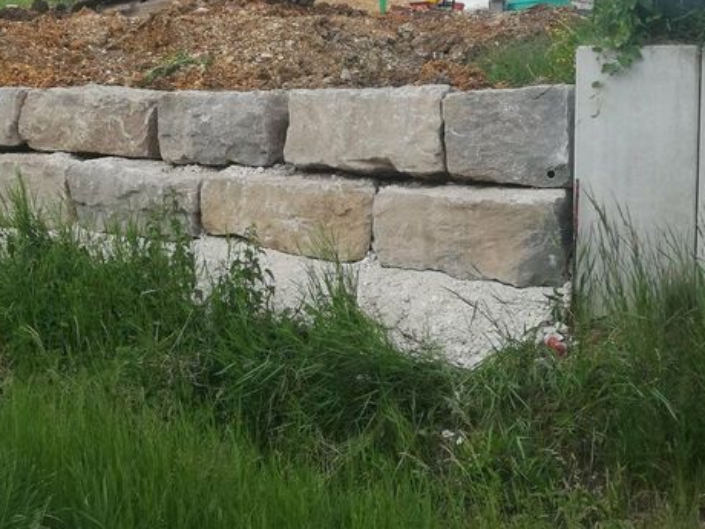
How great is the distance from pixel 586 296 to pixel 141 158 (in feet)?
7.78

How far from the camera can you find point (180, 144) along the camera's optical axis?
217 inches

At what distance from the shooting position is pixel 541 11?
8934 millimetres

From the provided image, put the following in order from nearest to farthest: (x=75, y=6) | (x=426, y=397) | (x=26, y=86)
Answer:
(x=426, y=397), (x=26, y=86), (x=75, y=6)

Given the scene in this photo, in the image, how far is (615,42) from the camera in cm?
454

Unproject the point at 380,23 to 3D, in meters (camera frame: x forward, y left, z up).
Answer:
(8.54, -0.22, 1.81)

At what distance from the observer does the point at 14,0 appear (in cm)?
1669

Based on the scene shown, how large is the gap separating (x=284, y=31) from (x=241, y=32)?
33 centimetres

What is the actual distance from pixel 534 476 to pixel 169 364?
5.00 feet

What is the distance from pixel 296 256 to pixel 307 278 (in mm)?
151

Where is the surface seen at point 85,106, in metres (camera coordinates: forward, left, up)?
(5.80, 1.40, 0.82)

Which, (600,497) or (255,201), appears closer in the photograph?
(600,497)

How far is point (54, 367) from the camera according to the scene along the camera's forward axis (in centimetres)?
465

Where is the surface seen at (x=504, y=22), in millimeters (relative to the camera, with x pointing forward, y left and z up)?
(8107, -1072, 1712)

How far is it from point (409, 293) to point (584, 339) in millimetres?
773

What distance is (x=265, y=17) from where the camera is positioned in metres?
8.03

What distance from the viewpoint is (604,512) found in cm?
381

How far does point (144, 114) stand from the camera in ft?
18.4

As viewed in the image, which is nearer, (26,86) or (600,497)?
(600,497)

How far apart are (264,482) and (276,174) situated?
1.91 meters

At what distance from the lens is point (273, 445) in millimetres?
4289

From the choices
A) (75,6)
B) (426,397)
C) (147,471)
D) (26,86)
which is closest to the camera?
(147,471)

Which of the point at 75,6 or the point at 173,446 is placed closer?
the point at 173,446
